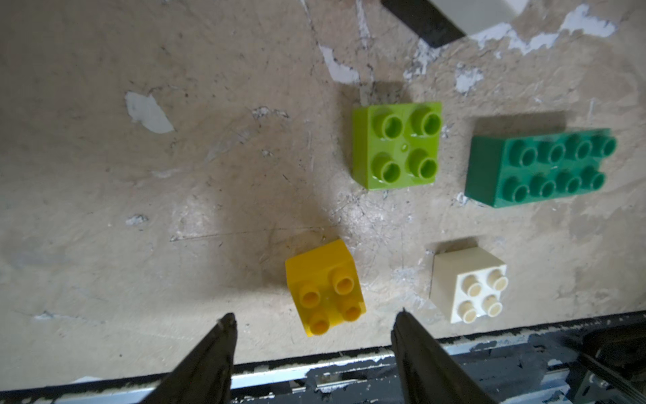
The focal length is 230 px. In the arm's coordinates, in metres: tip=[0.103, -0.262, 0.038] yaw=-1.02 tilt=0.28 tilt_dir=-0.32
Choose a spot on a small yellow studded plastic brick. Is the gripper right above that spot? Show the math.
Small yellow studded plastic brick: at (325, 287)
Where the gripper would land: (316, 308)
Gap right in the picture ≈ 0.005 m
Gap up in the picture ≈ 0.008 m
Picture right, in the arm's axes = (cos(yaw), sin(yaw)) = (cos(-1.02), sin(-1.02)) = (0.523, -0.852)
Picture up, in the arm's axes = (-sin(yaw), cos(yaw)) = (0.852, 0.523)
Move = gap right × picture right + gap up × picture up = 0.005 × (0.523, -0.852) + 0.008 × (0.852, 0.523) = (0.009, 0.000) m
Goal = tip + move = (0.103, -0.262) + (0.009, 0.000) = (0.112, -0.262) m
Length of the move = √(0.009² + 0.000²) = 0.009 m
Lined up (within 0.02 m)? 0.009 < 0.02, so yes
